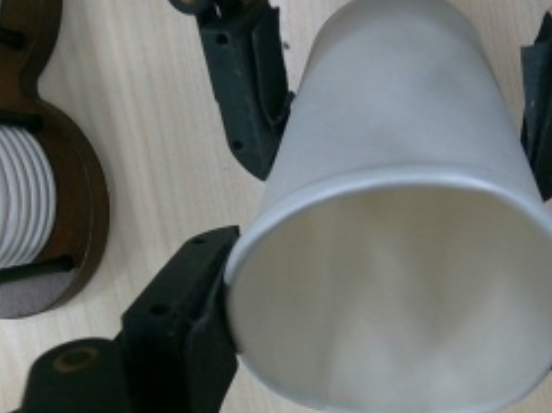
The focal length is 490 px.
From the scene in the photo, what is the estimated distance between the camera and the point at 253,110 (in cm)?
11.8

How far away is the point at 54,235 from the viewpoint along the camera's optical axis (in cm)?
23.5

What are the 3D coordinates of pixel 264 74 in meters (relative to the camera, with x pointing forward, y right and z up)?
(0.119, -0.002, 0.031)

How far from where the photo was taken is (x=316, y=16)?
198 millimetres

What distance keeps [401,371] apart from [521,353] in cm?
2.1

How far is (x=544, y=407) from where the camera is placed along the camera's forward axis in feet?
0.561

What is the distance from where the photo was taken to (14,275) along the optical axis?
0.204m

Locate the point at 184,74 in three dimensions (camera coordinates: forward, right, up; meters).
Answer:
(0.221, -0.039, 0.057)

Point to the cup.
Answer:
[398,280]

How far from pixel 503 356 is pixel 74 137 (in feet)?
0.691

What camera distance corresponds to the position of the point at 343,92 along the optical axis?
0.262 ft

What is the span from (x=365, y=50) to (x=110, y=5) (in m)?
0.180

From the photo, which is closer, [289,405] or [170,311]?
[170,311]

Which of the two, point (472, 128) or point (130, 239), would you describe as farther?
point (130, 239)

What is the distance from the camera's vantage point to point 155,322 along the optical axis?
67 mm

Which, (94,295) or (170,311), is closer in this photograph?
(170,311)

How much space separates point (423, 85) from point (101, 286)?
0.675 ft

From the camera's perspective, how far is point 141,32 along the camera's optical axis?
8.96 inches
